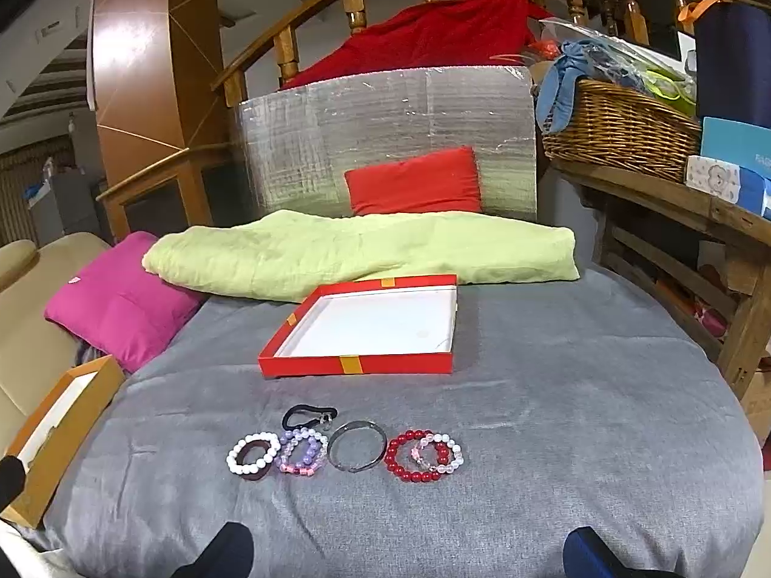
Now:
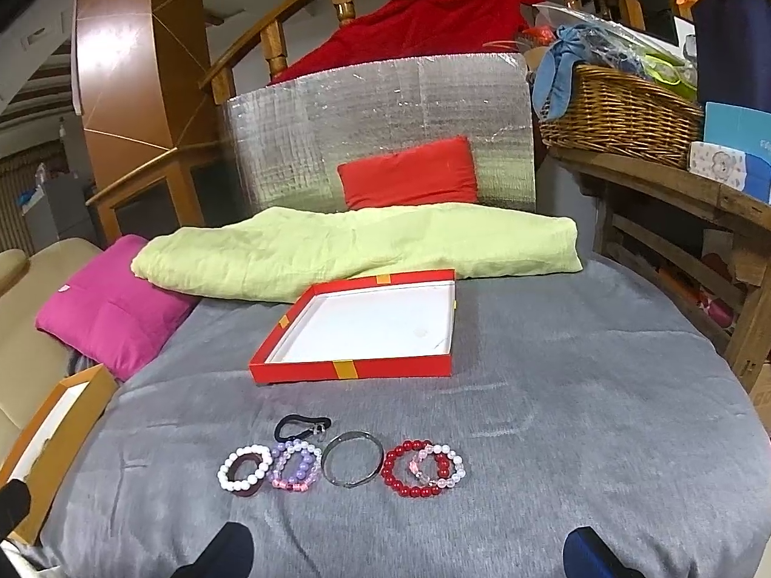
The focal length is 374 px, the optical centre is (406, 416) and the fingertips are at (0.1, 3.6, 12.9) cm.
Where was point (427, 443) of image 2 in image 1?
[428, 432]
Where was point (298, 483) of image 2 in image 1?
[305, 468]
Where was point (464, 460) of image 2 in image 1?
[462, 449]
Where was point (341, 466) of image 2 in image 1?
[347, 453]
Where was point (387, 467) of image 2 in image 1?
[390, 454]
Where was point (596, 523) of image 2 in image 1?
[587, 510]
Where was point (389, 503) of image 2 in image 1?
[391, 487]
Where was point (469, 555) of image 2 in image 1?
[466, 537]
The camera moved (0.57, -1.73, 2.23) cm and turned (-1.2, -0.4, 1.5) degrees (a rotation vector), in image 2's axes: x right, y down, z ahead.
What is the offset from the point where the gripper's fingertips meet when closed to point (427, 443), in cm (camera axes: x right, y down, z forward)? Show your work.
Same point in image 1: (428, 432)
Lens distortion: small
Corrected for the turn = (428, 432) rotated by (1.2, 0.4, -1.5) degrees = (431, 424)
Parallax in y = 424 − 443 = -19 px
Pixels from centre = 424 − 416 = 8 px
Depth = (focal length × move down − pixels from centre × move ahead) ÷ parallax = (374 × (-1.73) − 8 × 2.23) ÷ (-19) = (-647.02 − 17.84) ÷ (-19) = -664.86 ÷ (-19) = 35.0 cm
Right of the camera = (x − centre x) × depth ÷ focal length = (427 − 406) × 35.0 ÷ 374 = 2.0 cm
Down from the camera = (y − centre y) × depth ÷ focal length = (443 − 416) × 35.0 ÷ 374 = 2.5 cm
From the fingertips = (right, down, depth) − fingertips = (2.0, 2.5, 35.0) − (0.1, 3.6, 12.9) = (1.9, -1.1, 22.1) cm
Between the fingers? no
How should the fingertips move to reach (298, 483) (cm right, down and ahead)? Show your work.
Same point in image 1: (305, 468)
Lens distortion: too large to triangulate
Depth by eye ≈ 34.5 cm
Right of the camera ≈ -10.3 cm
Down from the camera ≈ 6.4 cm
From the fingertips = (right, down, depth) − fingertips = (-10.3, 6.4, 34.5) − (0.1, 3.6, 12.9) = (-10.4, 2.8, 21.6) cm
Between the fingers? no
